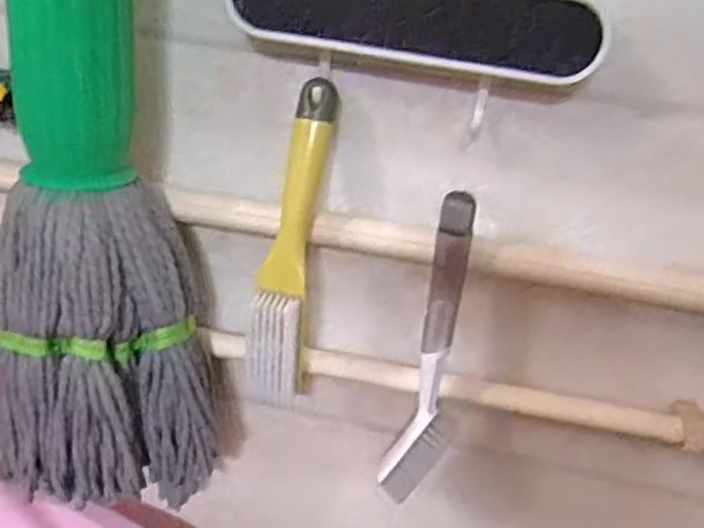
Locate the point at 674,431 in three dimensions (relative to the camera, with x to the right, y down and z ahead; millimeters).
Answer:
(236, 123, 533)

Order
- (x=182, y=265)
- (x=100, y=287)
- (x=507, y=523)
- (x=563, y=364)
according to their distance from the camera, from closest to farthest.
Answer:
(x=100, y=287)
(x=182, y=265)
(x=563, y=364)
(x=507, y=523)

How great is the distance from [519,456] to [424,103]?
30.2cm

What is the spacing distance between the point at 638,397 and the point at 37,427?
451mm

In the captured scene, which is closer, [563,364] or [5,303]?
[5,303]

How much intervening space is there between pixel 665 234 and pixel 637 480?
229 mm

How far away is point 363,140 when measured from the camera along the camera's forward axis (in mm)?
502

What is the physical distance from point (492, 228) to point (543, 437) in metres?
0.186

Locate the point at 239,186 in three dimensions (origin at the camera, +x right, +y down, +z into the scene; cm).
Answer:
(-8.2, -5.7, 51.5)

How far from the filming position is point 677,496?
59.5 cm

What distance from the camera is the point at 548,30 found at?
42.1cm

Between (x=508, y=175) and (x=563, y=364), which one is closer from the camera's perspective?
(x=508, y=175)

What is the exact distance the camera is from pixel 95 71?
1.362ft

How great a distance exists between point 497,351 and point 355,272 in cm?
12.6

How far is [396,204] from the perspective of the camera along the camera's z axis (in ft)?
1.687

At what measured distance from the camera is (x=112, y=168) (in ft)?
1.441

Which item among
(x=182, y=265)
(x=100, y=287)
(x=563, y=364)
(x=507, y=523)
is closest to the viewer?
(x=100, y=287)

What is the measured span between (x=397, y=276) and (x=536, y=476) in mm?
214

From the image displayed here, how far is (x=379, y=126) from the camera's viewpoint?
49.7 cm

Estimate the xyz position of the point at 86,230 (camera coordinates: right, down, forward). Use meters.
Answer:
(-0.167, -0.021, 0.438)

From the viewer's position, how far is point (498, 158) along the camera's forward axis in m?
0.493

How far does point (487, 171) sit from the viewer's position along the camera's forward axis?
0.498 m
